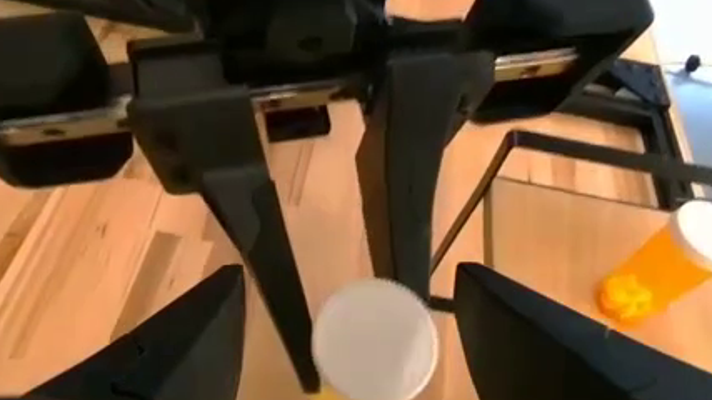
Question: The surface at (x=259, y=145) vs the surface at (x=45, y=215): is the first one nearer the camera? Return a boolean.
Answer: True

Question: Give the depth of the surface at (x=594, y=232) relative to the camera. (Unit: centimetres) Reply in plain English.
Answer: I'd estimate 27.4 centimetres.

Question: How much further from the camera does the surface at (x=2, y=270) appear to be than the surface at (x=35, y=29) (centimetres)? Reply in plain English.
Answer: 24.2 centimetres more distance.

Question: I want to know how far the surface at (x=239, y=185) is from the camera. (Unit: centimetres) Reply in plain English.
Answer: 12.7 centimetres, roughly.

